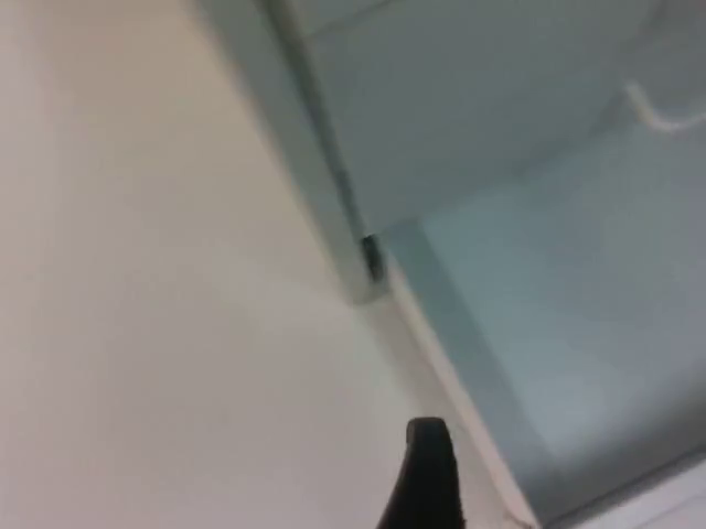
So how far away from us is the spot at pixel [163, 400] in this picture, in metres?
The camera is 0.391 metres from the spot at pixel [163, 400].

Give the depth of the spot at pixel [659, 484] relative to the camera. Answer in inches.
It's 11.7 inches away.

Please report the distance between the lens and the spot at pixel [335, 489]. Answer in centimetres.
Approximately 36.8 centimetres.

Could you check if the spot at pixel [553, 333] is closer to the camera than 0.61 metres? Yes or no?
yes

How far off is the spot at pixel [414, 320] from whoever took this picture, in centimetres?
Estimated at 38.7 centimetres.

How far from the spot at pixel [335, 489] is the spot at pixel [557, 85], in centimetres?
They're about 23.5 centimetres apart.

